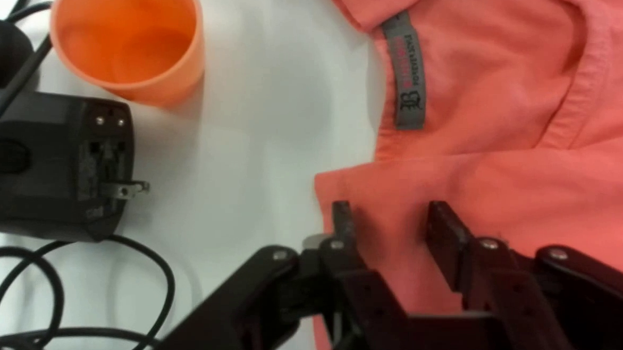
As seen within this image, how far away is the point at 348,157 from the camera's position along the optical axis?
0.617ft

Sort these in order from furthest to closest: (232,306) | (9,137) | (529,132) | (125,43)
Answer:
(125,43), (529,132), (9,137), (232,306)

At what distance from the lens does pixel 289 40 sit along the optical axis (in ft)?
0.637

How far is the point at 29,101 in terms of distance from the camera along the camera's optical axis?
0.504 ft

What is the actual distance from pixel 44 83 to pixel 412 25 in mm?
191

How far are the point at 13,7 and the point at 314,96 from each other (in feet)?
0.555

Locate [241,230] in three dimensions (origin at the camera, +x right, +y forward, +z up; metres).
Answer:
(-0.034, 0.193, -0.027)

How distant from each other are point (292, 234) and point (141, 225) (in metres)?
0.077

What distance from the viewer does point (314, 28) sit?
7.59 inches

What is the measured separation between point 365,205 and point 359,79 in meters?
0.062

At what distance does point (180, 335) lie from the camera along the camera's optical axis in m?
0.088

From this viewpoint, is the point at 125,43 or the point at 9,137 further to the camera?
the point at 125,43

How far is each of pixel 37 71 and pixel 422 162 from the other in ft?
0.668

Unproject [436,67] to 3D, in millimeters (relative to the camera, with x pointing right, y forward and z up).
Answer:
(55, 171, 48)

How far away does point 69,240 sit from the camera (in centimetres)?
17.0

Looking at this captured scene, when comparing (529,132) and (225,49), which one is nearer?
(529,132)

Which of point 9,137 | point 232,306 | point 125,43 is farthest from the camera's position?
point 125,43

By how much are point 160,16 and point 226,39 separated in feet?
0.107

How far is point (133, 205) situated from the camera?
20.0 centimetres

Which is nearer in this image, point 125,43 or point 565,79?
point 565,79

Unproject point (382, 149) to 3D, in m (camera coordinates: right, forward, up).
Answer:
(0.033, 0.181, 0.012)

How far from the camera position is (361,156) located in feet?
0.615

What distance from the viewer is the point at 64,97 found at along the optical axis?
0.157m
